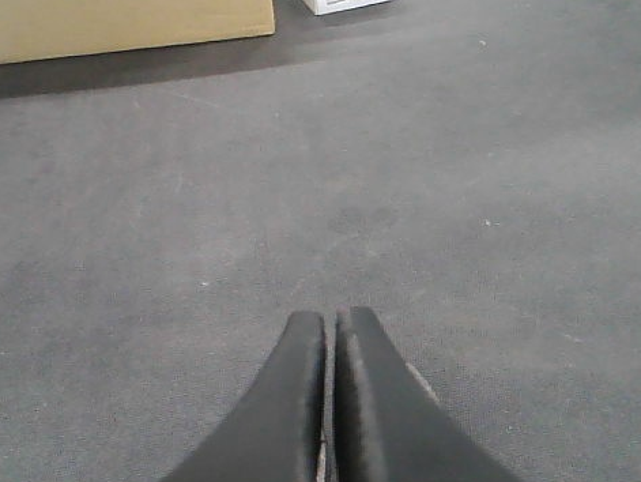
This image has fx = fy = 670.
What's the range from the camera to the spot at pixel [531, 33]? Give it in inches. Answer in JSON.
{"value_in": 38.4}
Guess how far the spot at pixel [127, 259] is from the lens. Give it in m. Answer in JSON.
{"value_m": 0.648}
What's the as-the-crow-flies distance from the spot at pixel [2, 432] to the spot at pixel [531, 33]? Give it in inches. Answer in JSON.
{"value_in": 33.1}
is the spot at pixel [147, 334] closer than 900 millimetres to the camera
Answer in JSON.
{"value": true}
